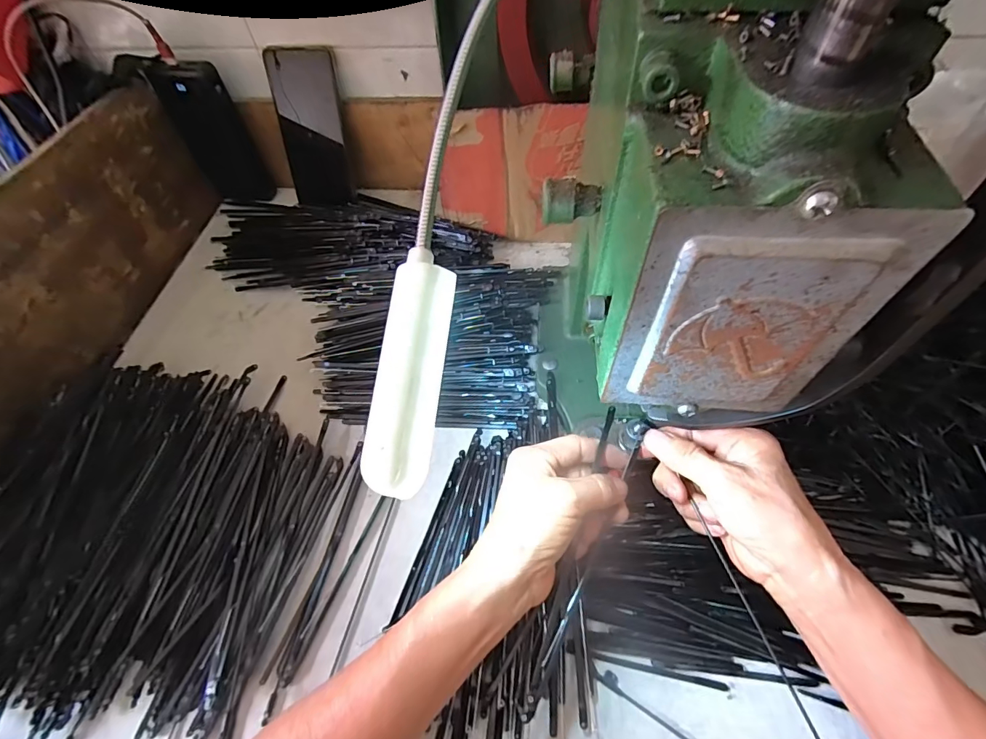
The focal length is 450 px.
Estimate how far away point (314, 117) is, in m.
0.522
